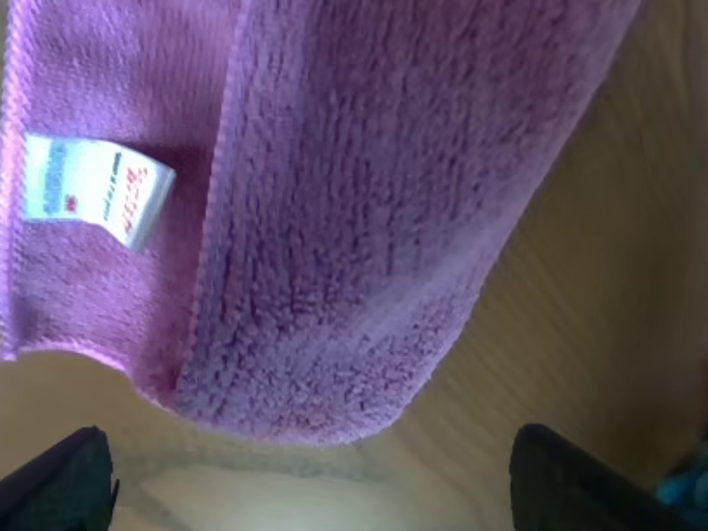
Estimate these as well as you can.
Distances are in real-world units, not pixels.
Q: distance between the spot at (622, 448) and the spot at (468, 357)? 14.8 centimeters
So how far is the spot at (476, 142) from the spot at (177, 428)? 12.5 centimeters
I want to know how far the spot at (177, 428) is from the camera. 17.5 centimeters
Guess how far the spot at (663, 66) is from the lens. 20.9 centimeters
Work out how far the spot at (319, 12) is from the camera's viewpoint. 10.6 centimeters
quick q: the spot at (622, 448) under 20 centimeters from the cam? no
